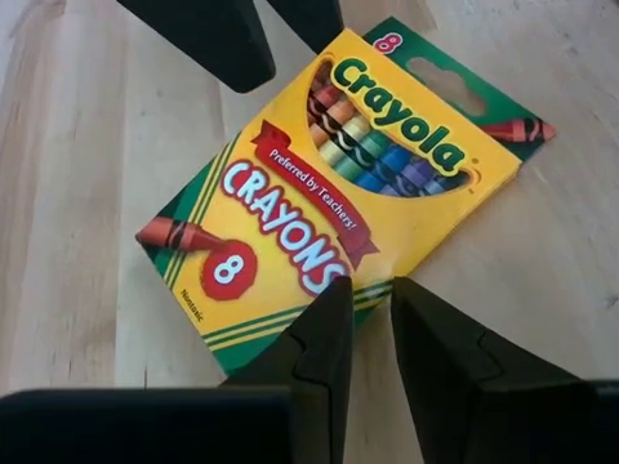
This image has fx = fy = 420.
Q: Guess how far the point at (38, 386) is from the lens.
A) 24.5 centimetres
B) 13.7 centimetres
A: B
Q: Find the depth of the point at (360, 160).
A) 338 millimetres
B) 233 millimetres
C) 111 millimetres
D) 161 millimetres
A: C
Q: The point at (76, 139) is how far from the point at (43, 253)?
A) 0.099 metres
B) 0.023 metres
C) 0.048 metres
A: C
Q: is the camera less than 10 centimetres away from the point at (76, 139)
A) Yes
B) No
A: B
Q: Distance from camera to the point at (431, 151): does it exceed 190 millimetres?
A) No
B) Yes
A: A
